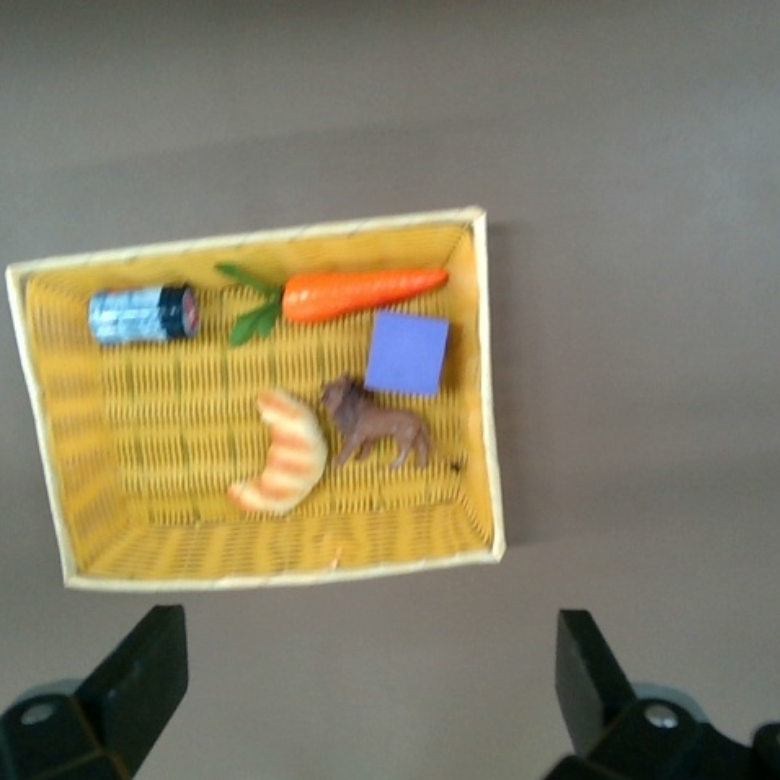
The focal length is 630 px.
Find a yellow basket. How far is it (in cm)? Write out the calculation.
Pixel: (482, 376)
Edges: (38, 439), (491, 383)
Size in the image = sqrt((491 - 38)^2 + (439 - 383)^2) = 456 px
True size: about 37.7 cm
Depth = focal length * true size / size in the image = 630 * 37.7 / 456 = 52.1 cm
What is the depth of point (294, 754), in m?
0.628
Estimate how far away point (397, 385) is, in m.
0.514
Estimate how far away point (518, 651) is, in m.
0.605
